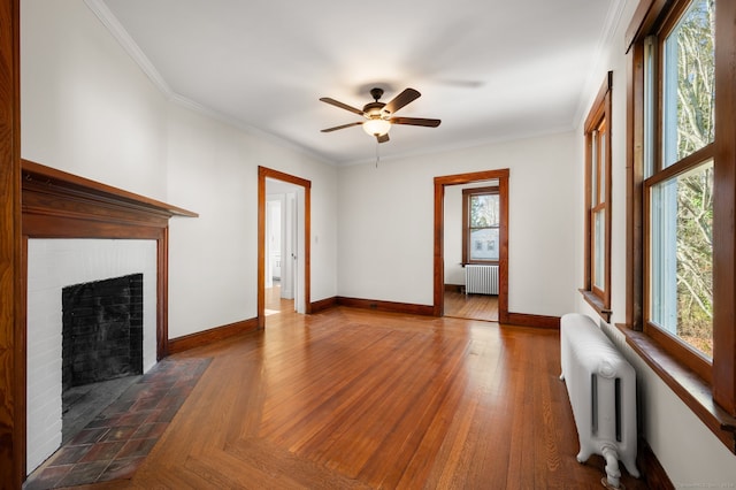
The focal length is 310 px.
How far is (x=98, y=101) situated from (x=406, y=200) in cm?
403

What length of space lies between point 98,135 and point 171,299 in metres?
1.71

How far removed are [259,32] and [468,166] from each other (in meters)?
3.43

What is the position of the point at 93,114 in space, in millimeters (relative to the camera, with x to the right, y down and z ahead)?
(-1839, -875, 2094)

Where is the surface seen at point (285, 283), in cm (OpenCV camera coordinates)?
(-174, 82, 662)

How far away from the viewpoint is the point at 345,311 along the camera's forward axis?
17.7 ft

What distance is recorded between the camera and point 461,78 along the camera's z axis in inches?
113

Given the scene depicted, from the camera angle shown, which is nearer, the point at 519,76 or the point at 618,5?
the point at 618,5

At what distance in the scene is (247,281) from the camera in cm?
409

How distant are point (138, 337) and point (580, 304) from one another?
4.49 m

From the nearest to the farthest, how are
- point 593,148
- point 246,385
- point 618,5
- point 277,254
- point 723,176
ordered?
point 723,176 < point 618,5 < point 246,385 < point 593,148 < point 277,254

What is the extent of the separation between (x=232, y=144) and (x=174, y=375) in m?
2.66

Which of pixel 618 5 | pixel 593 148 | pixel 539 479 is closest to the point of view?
pixel 539 479

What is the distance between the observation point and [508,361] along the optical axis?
3.05 m

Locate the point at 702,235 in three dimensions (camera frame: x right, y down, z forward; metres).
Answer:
(1.32, -0.04, 1.24)

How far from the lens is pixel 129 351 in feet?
8.81

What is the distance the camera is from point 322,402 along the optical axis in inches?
90.0

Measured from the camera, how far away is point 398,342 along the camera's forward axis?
12.1ft

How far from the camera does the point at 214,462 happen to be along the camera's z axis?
5.38 feet

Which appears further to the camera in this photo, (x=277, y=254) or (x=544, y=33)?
(x=277, y=254)

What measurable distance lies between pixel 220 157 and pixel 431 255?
3324mm

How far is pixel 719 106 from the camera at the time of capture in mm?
1010

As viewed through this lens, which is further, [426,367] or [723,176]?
[426,367]
